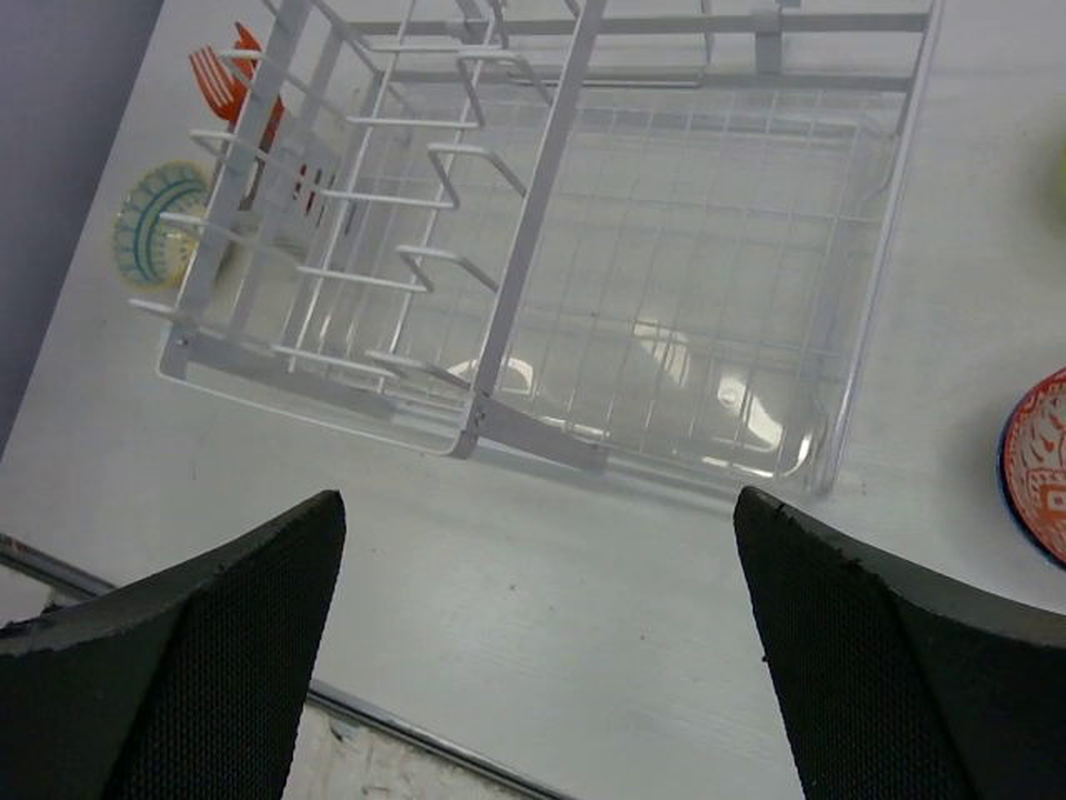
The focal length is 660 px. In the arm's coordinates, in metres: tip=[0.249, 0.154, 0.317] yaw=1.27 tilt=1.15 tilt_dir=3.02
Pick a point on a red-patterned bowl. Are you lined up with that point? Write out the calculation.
Red-patterned bowl: at (1035, 434)
Spot straight below the gripper: (710, 541)
Error right in the picture ≈ 0.177 m
Error up in the picture ≈ 0.052 m
Picture right, in the arm's axes = (cos(yaw), sin(yaw)) = (cos(1.27), sin(1.27)) = (0.296, 0.955)
Picture up, in the arm's axes = (-sin(yaw), cos(yaw)) = (-0.955, 0.296)
Move = error right × picture right + error up × picture up = 0.177 × (0.296, 0.955) + 0.052 × (-0.955, 0.296) = (0.003, 0.184) m
New position = tip + move = (0.249, 0.154) + (0.003, 0.184) = (0.252, 0.338) m
Distance to move = √(0.003² + 0.184²) = 0.184 m
Lined up (within 0.02 m)? 0.184 ≥ 0.02, so no
